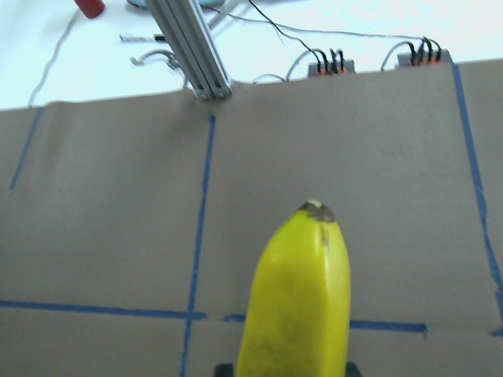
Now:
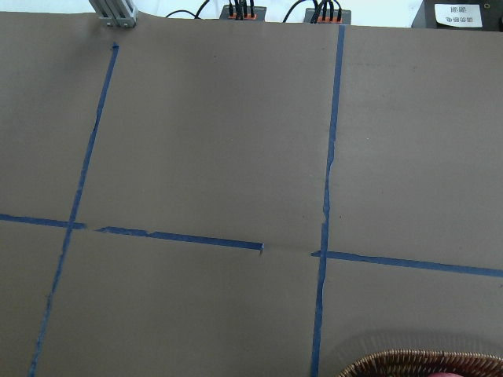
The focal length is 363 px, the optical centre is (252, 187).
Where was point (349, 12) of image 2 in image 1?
[446, 51]
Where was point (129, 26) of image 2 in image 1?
[224, 95]
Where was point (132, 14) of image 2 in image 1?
[227, 83]
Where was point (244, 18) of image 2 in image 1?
[336, 72]
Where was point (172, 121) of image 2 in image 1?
[285, 188]
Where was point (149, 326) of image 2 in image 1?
out of view
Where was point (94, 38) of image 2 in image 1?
[189, 114]
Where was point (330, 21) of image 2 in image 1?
[428, 62]
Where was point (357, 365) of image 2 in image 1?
out of view
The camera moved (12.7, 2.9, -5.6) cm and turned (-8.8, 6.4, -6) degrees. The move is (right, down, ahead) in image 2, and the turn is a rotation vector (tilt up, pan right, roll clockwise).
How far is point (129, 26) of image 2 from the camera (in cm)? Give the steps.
Same point in image 1: (224, 95)
Lens distortion: small
Without the rotation = (224, 95) rotated by (8.8, -6.4, 6) degrees = (194, 26)
Disparity in x = 194 - 129 = 65 px
Pixels from centre = 194 - 252 = -58 px
Depth = (focal length * move right - pixels from centre * move ahead) / disparity = (363 * 12.7 - (-58) * (-5.6)) / 65 = (4610.1 - 324.8) / 65 = 4285.3 / 65 = 65.9 cm
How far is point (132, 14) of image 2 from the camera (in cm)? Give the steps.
Same point in image 1: (227, 83)
Lens distortion: small
Without the rotation = (227, 83) rotated by (8.8, -6.4, 6) degrees = (198, 13)
Disparity in x = 198 - 132 = 66 px
Pixels from centre = 198 - 252 = -54 px
Depth = (focal length * move right - pixels from centre * move ahead) / disparity = (363 * 12.7 - (-54) * (-5.6)) / 66 = (4610.1 - 302.4) / 66 = 4307.7 / 66 = 65.3 cm
